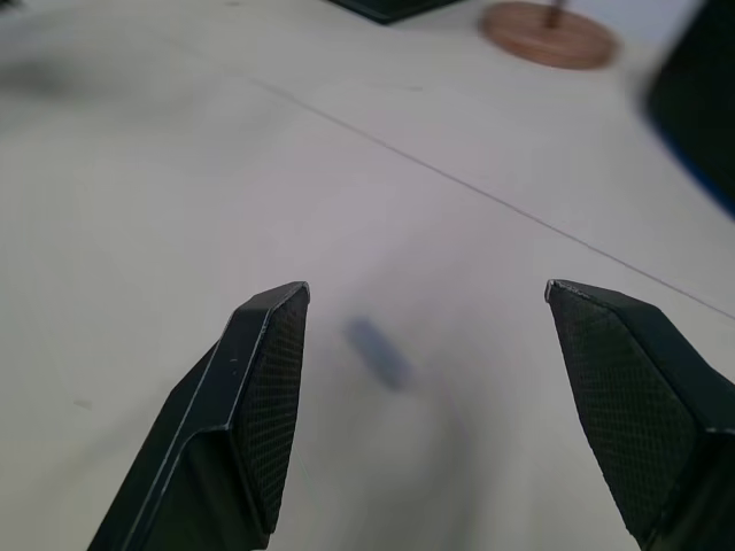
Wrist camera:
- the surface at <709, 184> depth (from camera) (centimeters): 31
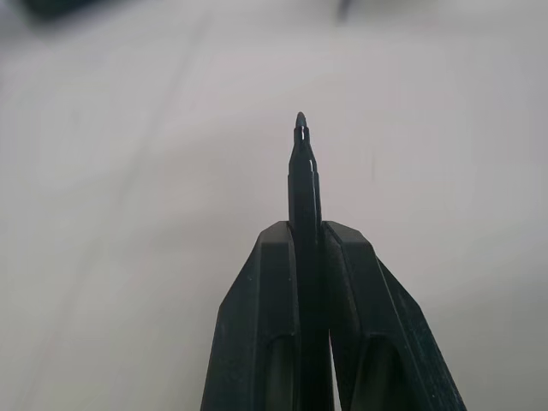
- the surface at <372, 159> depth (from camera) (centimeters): 17
